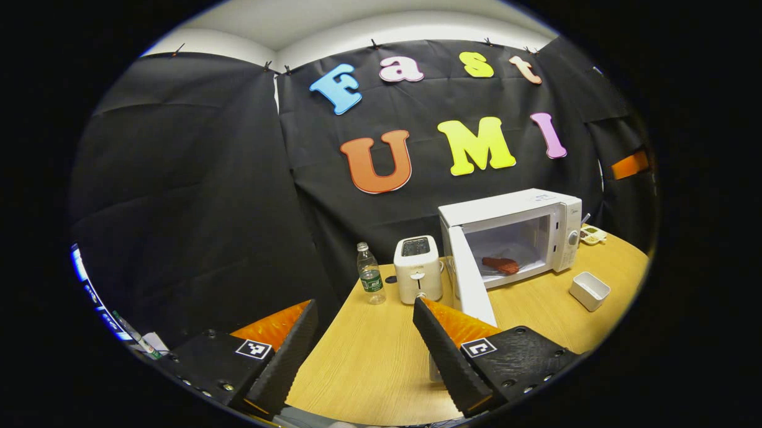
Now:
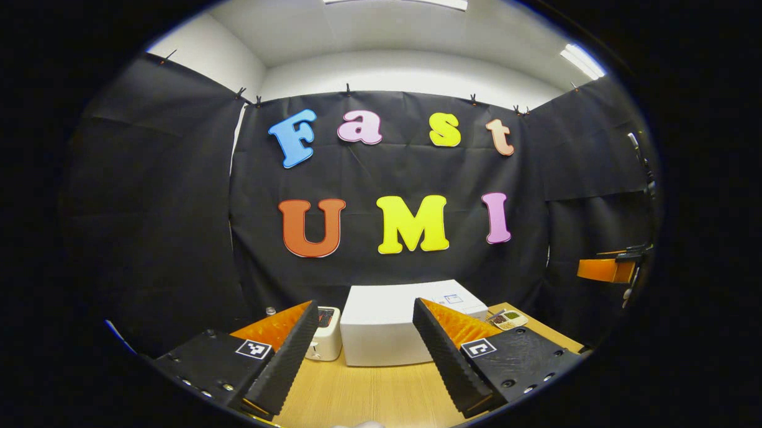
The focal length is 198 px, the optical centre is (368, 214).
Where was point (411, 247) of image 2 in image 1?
[482, 165]
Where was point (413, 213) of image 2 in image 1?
[475, 134]
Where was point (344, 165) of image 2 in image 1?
[396, 100]
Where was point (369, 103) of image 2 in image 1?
[399, 51]
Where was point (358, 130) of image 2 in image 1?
[398, 72]
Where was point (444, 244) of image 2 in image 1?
[512, 160]
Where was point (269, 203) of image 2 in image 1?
[329, 148]
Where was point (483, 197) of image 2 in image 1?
[531, 116]
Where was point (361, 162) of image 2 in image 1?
[412, 96]
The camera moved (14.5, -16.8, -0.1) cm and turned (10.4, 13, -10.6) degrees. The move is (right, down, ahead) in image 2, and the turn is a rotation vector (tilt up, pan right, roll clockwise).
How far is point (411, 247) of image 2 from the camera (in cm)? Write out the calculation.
In image 1: (482, 165)
Lens distortion: too large to triangulate
Estimated depth ≈ 88.3 cm
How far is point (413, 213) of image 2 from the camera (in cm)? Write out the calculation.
In image 1: (475, 134)
Lens distortion: too large to triangulate
Estimated depth ≈ 89.7 cm
